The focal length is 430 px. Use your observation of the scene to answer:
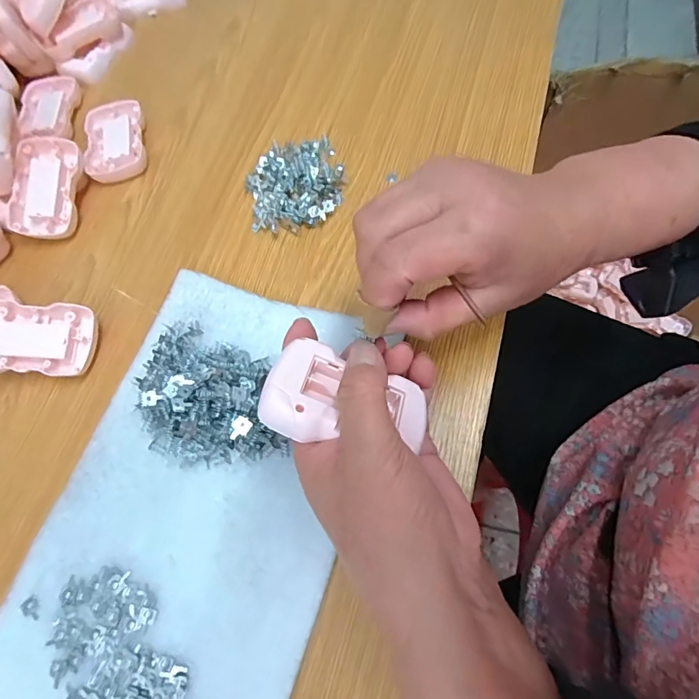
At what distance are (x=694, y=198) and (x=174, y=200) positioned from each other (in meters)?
0.384

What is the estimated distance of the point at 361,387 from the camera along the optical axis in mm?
200

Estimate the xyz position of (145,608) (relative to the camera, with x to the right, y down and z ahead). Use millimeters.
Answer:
(-123, 156, 260)

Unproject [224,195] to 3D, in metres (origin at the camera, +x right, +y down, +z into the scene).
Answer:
(-0.113, -0.139, 0.389)

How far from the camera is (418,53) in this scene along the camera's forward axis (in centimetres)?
43.1

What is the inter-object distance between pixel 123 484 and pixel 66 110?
0.391 metres

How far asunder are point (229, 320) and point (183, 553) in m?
0.161

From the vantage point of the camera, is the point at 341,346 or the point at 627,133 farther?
the point at 627,133

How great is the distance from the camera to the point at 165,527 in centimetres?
28.0

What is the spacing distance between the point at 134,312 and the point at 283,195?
15.8 cm

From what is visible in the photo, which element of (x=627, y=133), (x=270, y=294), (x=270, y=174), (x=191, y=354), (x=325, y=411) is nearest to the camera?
(x=325, y=411)

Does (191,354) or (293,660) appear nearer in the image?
(293,660)

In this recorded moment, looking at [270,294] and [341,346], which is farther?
[270,294]

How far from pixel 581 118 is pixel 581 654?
95.1cm

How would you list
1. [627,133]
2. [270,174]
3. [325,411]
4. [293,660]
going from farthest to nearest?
1. [627,133]
2. [270,174]
3. [293,660]
4. [325,411]

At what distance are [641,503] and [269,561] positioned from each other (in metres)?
0.230

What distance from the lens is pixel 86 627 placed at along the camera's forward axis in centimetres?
26.0

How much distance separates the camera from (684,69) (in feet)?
2.657

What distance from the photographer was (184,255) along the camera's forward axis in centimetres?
36.3

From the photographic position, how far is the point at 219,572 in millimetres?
264

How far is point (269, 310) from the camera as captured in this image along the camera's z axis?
32.7cm

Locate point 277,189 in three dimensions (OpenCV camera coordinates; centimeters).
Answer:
(-6.2, -13.9, 37.5)

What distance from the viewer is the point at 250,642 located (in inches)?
9.76
